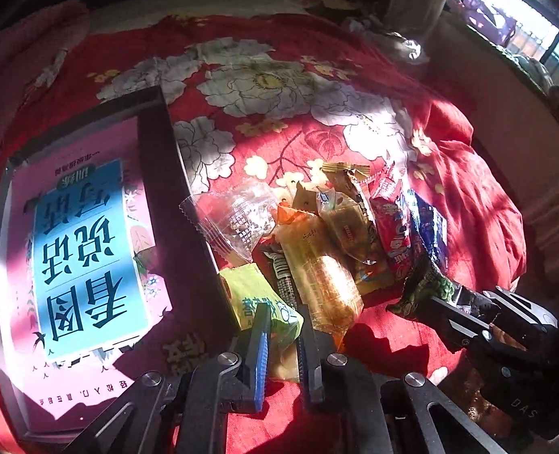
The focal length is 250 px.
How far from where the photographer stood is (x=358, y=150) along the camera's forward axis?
0.237m

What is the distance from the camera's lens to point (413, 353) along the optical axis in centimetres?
16.3

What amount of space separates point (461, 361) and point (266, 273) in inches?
8.41

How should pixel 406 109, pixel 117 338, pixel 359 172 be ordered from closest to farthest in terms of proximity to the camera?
pixel 117 338 < pixel 359 172 < pixel 406 109

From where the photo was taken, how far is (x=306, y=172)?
21.7cm

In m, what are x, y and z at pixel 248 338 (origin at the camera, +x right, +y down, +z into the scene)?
(-0.013, 0.044, 0.093)

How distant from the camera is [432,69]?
1163mm

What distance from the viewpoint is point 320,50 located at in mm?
376

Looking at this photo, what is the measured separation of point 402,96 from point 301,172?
0.712 ft

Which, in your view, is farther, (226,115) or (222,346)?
(226,115)

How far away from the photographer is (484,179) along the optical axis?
0.283 m

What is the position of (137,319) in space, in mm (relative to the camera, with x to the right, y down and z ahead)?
(-100, 62, 145)

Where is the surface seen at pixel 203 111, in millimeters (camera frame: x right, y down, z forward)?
(-83, -128, 245)

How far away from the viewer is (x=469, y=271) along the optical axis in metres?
0.201

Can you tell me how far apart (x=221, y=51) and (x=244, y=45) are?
0.053 meters

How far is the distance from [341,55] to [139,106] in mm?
355

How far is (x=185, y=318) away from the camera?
153 mm

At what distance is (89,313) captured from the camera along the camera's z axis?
13.8cm

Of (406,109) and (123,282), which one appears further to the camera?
(406,109)

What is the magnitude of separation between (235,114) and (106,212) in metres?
0.161

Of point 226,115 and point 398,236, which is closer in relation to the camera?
point 398,236

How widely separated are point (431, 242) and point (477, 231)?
0.132 metres

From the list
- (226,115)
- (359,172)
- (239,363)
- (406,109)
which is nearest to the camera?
(239,363)
